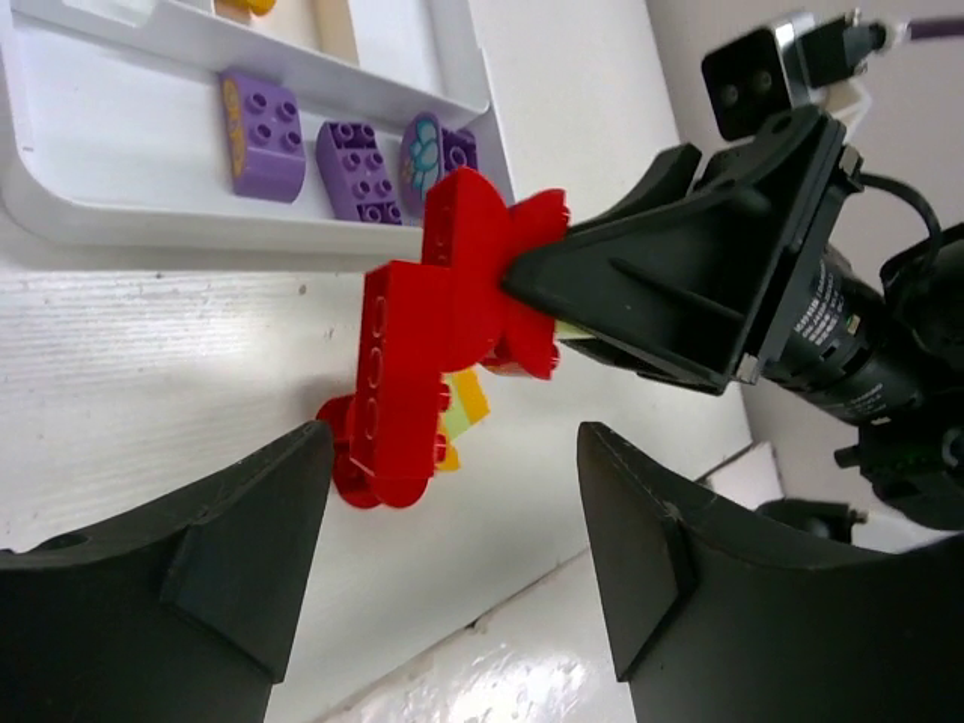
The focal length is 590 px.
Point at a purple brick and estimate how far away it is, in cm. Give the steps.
Location: (265, 149)
Opposite edges: (257, 79), (272, 199)
Span in the image = √((272 - 257)² + (199 - 79)²) = 121 px
True span ≈ 5.8 cm
Depth = focal length · true span / span in the image = 590 · 5.8 / 121 = 28.3 cm
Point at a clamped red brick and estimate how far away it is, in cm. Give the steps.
Location: (440, 317)
Opposite edges: (362, 315), (547, 379)
Span in the image = √((547 - 362)² + (379 - 315)²) = 196 px
True span ≈ 6.3 cm
Depth = focal length · true span / span in the image = 590 · 6.3 / 196 = 19.0 cm
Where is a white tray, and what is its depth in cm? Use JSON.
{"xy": [115, 164], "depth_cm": 25.3}
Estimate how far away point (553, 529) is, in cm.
42.0
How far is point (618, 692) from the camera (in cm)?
43.1
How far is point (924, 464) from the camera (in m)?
0.253
